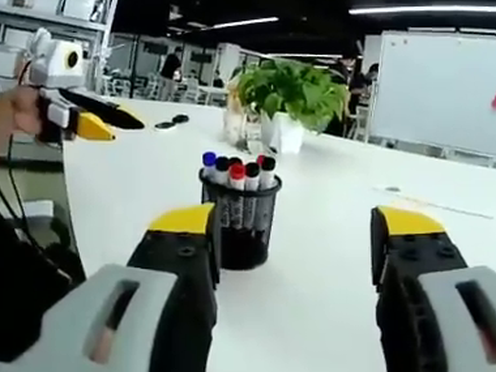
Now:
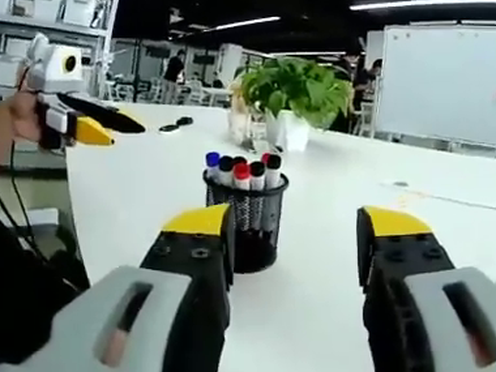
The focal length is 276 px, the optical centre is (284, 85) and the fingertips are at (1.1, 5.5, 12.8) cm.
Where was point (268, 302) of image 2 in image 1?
[258, 299]
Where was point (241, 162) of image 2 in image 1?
[237, 163]
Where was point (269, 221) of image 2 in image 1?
[261, 220]
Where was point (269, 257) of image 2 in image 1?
[260, 256]
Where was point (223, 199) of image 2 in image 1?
[218, 198]
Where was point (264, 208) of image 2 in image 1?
[257, 208]
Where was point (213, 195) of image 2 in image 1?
[208, 193]
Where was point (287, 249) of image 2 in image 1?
[280, 249]
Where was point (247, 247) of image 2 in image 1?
[236, 246]
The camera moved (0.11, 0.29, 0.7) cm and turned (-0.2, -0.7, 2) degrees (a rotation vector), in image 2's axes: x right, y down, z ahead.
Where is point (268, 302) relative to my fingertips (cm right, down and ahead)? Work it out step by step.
Match in image 1: (258, 299)
Lens distortion: too large to triangulate
Depth by eye ~ 18.8 cm
Right of the camera ~ -1.5 cm
Down from the camera ~ 19.2 cm
Offset = (right, down, depth) - fingertips = (-1.5, 19.2, 18.8) - (1.1, 5.5, 12.8) = (-2.6, 13.7, 6.0) cm
Is that point where the fingertips would close? no
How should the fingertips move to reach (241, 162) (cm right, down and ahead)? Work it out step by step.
Match in image 1: (237, 163)
Lens distortion: small
With the camera's turn undone = (237, 163) rotated by (0.2, 0.7, -2) degrees = (243, 163)
Disparity in x = 243 - 241 = 2 px, too small to triangulate
Depth by eye ~ 23.9 cm
Right of the camera ~ -3.9 cm
Down from the camera ~ 6.9 cm
Offset = (right, down, depth) - fingertips = (-3.9, 6.9, 23.9) - (1.1, 5.5, 12.8) = (-5.0, 1.4, 11.1) cm
Is that point where the fingertips would close? no
